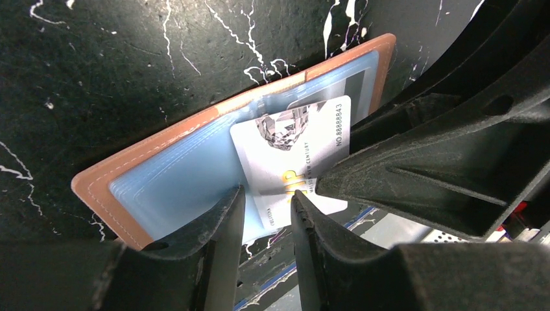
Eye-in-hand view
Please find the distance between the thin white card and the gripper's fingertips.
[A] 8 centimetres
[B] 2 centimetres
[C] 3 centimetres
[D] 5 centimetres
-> [C]
